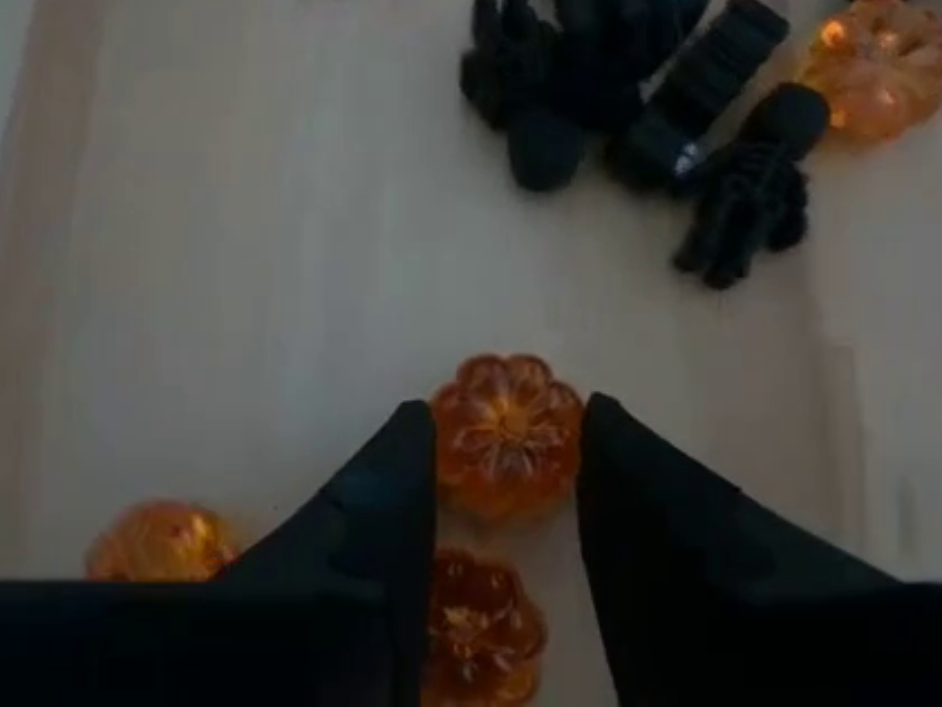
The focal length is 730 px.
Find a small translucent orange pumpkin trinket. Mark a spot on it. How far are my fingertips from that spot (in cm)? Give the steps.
Where the fingertips would meet: at (491, 432), depth: about 10.9 cm
Small translucent orange pumpkin trinket: at (880, 61), depth: about 11.7 cm
Forward = object depth - fingertip depth = 11.7 - 10.9 = 0.8 cm
Right of the fingertips: about 6.4 cm
Down from the fingertips: about -5.8 cm
Distance = sqrt(forward^2 + right^2 + down^2) = sqrt(0.8^2 + 6.4^2 + (-5.8)^2) = 8.7 cm
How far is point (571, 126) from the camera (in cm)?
11.7
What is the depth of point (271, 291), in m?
0.118
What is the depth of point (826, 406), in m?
0.115
